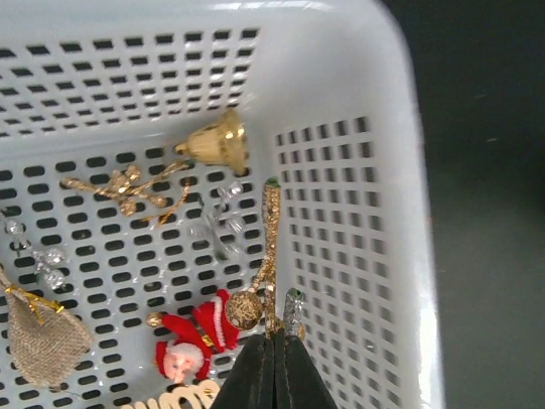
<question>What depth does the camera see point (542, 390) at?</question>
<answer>about 12.6 inches</answer>
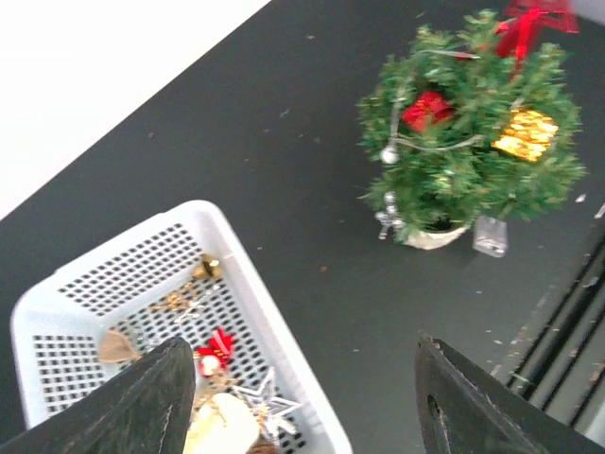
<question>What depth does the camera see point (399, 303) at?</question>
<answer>about 18.8 inches</answer>
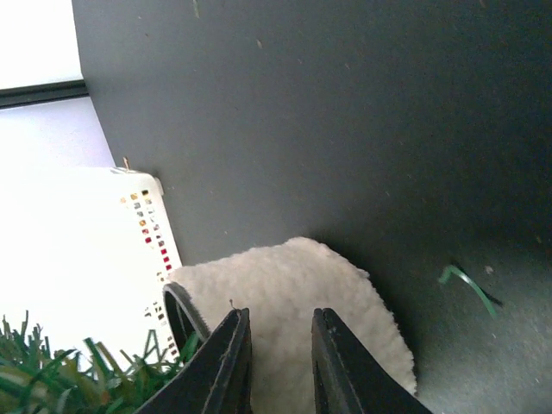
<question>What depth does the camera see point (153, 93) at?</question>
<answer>about 11.9 inches</answer>
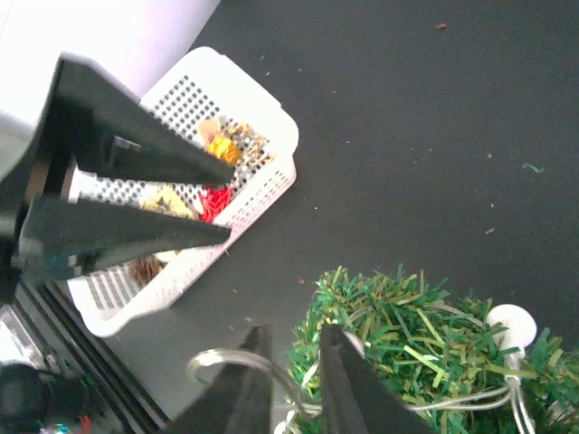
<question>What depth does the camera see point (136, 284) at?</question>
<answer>about 20.2 inches</answer>
